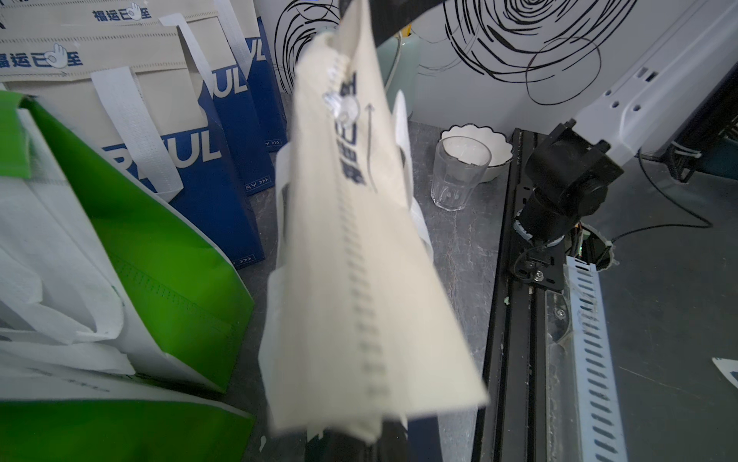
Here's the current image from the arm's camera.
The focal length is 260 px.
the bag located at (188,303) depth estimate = 0.220 m
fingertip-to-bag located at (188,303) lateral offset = 0.153 m left
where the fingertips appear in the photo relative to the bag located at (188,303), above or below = below
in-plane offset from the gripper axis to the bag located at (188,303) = 0.153 m left; 0.062 m down
